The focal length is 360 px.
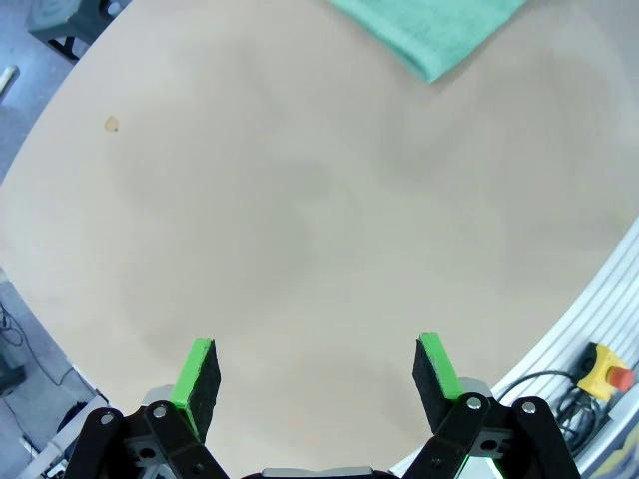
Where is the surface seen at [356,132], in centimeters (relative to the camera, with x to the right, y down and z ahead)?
(3.5, -10.4, 32.0)

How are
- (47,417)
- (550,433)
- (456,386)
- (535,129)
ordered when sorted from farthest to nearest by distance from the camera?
(47,417) → (535,129) → (456,386) → (550,433)

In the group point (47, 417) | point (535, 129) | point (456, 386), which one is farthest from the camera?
point (47, 417)

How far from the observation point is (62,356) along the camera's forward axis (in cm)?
131.9

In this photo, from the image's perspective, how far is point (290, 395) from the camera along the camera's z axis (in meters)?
0.358

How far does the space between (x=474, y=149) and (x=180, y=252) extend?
0.999ft

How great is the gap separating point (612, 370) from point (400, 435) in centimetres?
39.2

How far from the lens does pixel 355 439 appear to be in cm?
36.5

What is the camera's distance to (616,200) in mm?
323

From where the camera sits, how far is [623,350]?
495 mm

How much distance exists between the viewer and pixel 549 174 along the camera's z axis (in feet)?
1.055

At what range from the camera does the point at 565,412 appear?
19.15 inches

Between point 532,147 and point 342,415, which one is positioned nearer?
point 532,147

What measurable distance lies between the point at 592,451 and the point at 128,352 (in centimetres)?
80.0

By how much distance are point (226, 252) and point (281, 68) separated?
183 mm

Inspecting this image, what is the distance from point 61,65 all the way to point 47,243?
1.329 meters

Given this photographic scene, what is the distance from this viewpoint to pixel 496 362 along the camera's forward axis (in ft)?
1.152

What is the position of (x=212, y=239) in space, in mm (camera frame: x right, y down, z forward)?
(-101, -6, 336)

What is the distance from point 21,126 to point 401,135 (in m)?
1.668

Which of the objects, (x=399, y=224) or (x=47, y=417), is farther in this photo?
(x=47, y=417)

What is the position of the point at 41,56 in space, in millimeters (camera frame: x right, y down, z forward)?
(-1228, -840, 1101)

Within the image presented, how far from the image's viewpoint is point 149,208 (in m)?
0.333
